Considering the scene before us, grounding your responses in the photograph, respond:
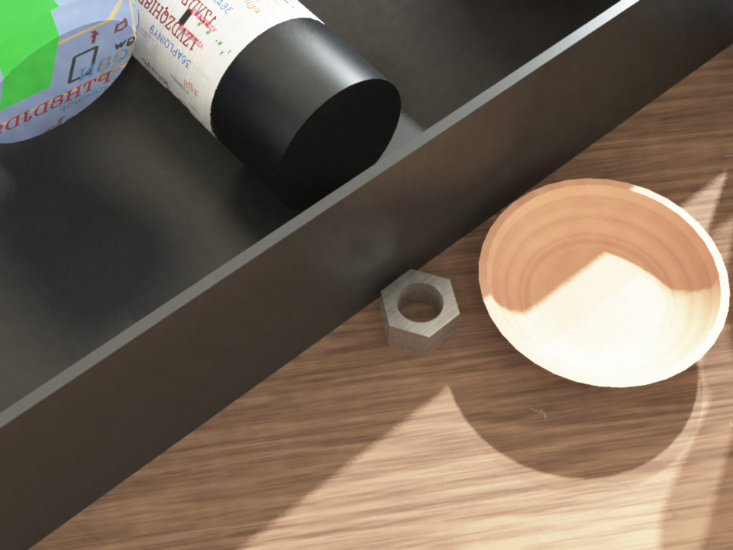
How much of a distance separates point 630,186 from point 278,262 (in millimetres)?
151

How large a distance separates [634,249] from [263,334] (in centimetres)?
14.9

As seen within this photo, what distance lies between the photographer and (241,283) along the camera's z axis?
37.7cm

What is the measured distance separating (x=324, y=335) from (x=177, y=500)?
8.0 cm

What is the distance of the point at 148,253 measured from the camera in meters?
0.460

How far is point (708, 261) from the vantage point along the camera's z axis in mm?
444

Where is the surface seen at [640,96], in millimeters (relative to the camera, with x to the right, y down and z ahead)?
(111, -73, 496)

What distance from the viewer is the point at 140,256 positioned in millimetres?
459

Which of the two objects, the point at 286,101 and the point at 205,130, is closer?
the point at 286,101

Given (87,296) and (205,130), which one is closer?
(87,296)

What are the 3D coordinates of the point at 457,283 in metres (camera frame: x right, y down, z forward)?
(0.034, 0.003, 0.457)

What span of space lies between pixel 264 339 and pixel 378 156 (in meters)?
0.100

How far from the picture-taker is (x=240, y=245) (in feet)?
1.516

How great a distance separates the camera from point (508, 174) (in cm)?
45.8

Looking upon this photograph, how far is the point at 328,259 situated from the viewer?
406 mm

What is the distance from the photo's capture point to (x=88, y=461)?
0.386m

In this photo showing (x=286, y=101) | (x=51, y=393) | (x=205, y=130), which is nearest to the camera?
(x=51, y=393)

